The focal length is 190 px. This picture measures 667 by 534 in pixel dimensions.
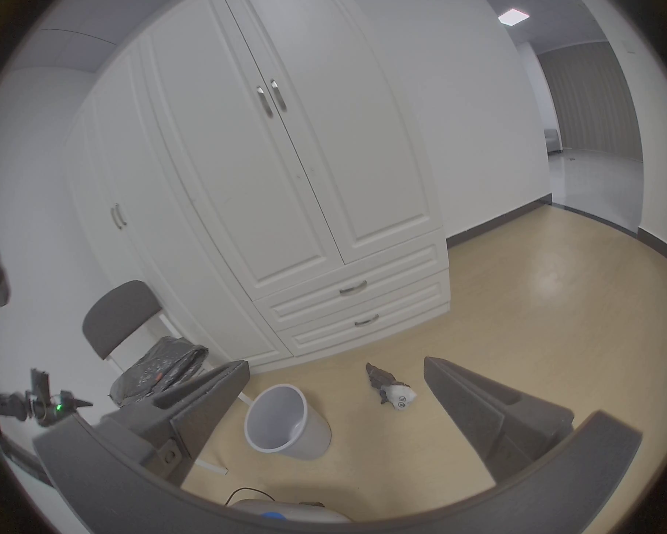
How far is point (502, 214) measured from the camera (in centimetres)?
118.4

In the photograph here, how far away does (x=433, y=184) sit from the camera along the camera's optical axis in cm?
57.0

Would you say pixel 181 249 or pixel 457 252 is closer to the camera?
pixel 181 249

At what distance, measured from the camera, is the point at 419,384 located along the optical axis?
60.7 cm

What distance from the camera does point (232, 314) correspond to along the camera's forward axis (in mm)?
750

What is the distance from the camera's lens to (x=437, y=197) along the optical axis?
1.939 ft

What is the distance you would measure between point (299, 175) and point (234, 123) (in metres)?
0.272

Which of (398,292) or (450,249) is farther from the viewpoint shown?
(450,249)

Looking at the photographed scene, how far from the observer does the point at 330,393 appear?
2.357 ft

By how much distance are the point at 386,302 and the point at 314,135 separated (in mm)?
659

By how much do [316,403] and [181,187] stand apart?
3.217 ft

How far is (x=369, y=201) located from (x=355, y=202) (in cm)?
4.6

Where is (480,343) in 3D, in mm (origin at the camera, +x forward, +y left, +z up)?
(620, -597, -310)

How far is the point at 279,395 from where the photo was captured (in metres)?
0.573

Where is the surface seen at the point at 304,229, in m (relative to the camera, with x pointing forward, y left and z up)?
(0.621, 0.097, 0.125)

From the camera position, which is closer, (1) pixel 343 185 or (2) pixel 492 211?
(1) pixel 343 185

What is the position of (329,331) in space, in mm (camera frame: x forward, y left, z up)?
(818, 19, -285)

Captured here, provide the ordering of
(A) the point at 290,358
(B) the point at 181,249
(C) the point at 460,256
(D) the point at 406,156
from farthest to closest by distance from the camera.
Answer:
(C) the point at 460,256 > (A) the point at 290,358 > (B) the point at 181,249 > (D) the point at 406,156

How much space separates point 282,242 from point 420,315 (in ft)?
2.210

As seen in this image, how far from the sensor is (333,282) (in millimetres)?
709

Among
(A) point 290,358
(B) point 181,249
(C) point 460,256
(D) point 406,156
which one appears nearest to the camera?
(D) point 406,156

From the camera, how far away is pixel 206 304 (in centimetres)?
72.1

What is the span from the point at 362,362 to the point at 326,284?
407 mm
